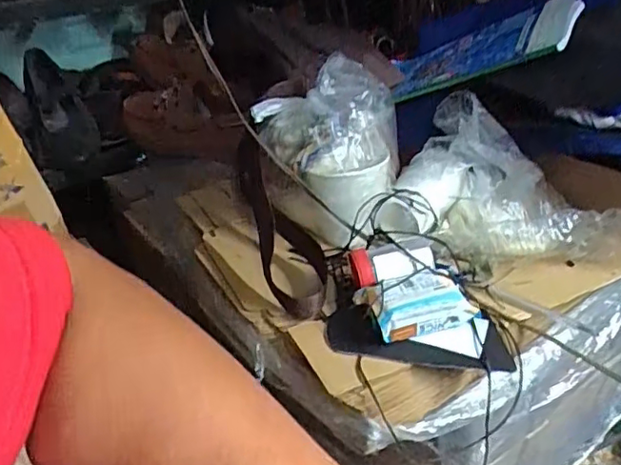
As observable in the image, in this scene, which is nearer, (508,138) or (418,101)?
(508,138)

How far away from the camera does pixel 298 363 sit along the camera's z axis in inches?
20.24

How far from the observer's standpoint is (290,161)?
0.571 meters

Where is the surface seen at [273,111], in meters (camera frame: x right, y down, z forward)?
(-0.035, -0.116, 0.577)

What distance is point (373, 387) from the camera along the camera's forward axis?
474 mm

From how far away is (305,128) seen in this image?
563mm

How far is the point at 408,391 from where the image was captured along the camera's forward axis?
0.481m

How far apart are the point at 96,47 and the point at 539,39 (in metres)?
0.750

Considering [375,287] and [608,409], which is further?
[608,409]

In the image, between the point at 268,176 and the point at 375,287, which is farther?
the point at 268,176

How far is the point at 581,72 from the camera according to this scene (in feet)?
1.876

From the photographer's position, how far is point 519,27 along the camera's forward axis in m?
0.663

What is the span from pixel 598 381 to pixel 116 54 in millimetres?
961

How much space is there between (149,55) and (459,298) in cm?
64.6

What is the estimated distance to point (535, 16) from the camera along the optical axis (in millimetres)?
656

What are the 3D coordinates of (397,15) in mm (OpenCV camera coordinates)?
(120, -299, 831)

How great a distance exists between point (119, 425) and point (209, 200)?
0.475 meters

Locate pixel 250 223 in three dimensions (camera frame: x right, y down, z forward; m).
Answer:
(-0.065, -0.010, 0.651)

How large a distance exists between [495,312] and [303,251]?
193mm

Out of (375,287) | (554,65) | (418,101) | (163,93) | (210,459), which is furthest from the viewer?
(163,93)

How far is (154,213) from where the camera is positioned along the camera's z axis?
73.8 centimetres

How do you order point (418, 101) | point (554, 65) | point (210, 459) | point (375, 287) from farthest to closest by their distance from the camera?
1. point (418, 101)
2. point (554, 65)
3. point (375, 287)
4. point (210, 459)
